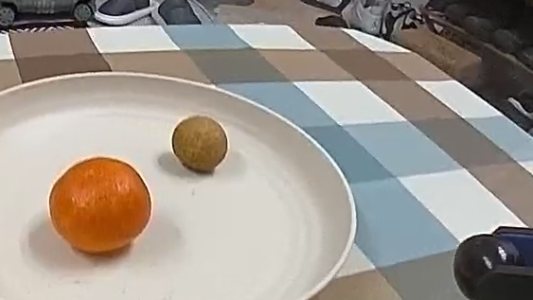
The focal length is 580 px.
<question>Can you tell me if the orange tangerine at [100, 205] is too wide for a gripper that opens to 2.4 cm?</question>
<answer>yes</answer>
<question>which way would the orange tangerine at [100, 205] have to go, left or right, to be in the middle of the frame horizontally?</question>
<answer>right</answer>
